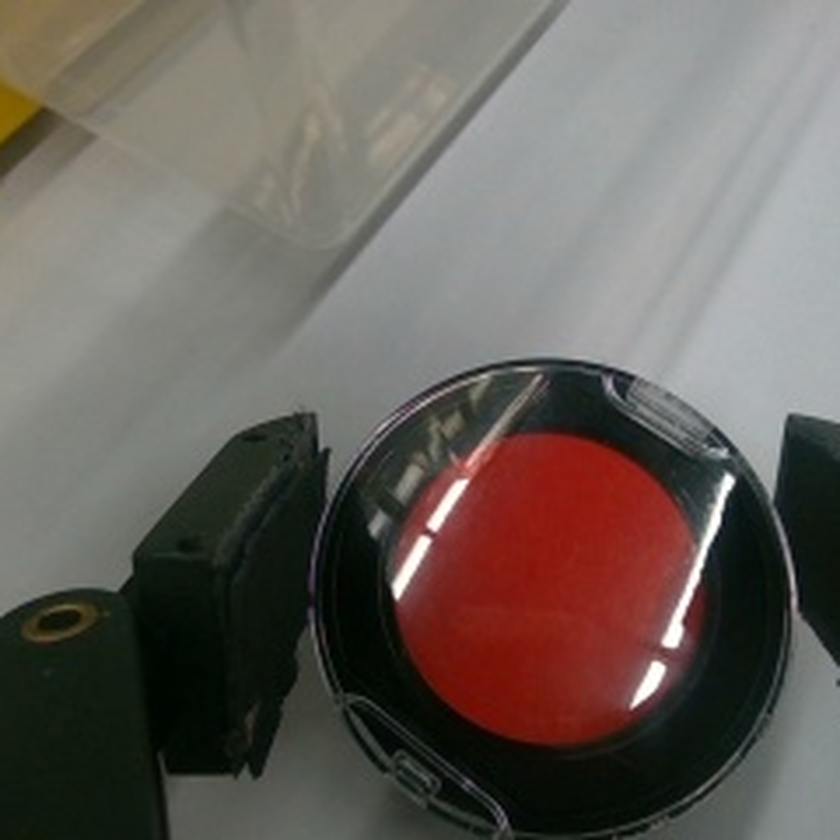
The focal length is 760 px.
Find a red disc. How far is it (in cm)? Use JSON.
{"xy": [547, 561], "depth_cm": 8.3}
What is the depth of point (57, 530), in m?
0.13
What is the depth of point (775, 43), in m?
0.18
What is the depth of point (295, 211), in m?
0.16
